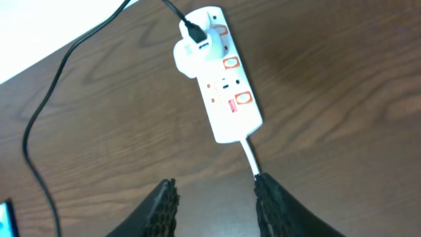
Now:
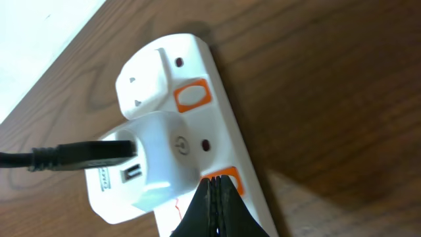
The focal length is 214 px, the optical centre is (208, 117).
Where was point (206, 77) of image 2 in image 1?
[225, 25]
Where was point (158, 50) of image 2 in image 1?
[205, 11]
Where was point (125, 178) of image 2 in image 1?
[199, 49]
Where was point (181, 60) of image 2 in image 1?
[215, 17]
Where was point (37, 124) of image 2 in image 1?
[86, 59]
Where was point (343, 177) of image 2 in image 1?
[275, 62]
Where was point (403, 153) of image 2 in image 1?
[292, 52]
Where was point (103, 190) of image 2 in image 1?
[187, 54]
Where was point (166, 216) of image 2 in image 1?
[205, 79]
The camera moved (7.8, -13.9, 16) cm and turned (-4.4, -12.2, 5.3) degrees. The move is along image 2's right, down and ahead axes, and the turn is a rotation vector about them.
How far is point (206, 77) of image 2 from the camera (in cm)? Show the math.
In image 1: (225, 25)
Lens distortion: small
Corrected for the turn = (225, 25) rotated by (4.4, 12.2, -5.3) degrees = (264, -3)
Shift in y = -3 − 77 = -80 px
Pixels from centre = -3 − 117 = -120 px
Depth = (focal length × move down − pixels from centre × move ahead) / shift = (214 × (-13.9) − (-120) × 16) / (-80) = (-2974.6 − (-1920)) / (-80) = -1054.6 / (-80) = 13.2 cm
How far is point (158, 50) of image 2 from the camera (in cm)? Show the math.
In image 1: (205, 11)
Lens distortion: small
Corrected for the turn = (205, 11) rotated by (4.4, 12.2, -5.3) degrees = (241, -14)
Shift in x = 241 − 158 = 83 px
Pixels from centre = 241 − 208 = 33 px
Depth = (focal length × move right − pixels from centre × move ahead) / shift = (214 × 7.8 − 33 × 16) / 83 = (1669.2 − 528) / 83 = 1141.2 / 83 = 13.7 cm
